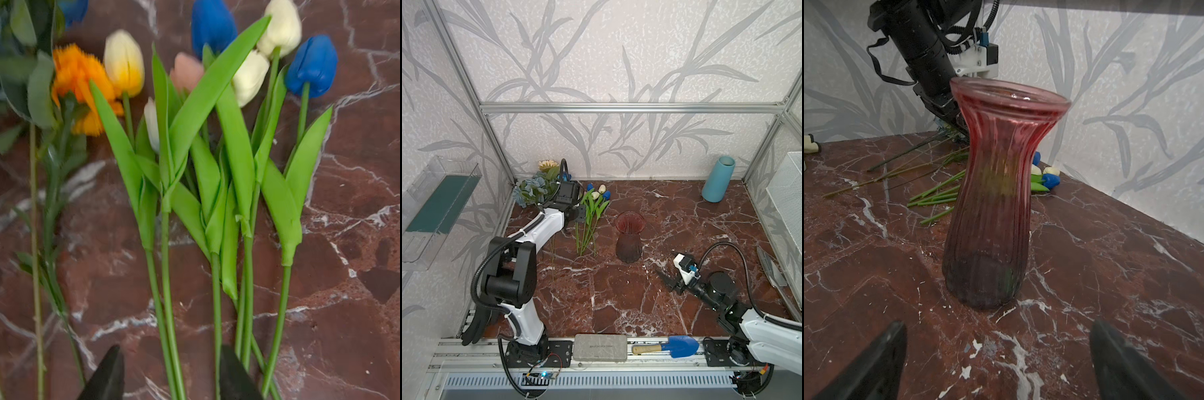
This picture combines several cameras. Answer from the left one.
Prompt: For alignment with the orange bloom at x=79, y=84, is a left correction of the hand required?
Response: yes

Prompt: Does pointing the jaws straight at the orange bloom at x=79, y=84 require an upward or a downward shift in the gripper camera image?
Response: up

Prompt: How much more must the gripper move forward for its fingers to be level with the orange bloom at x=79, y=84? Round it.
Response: 5 in

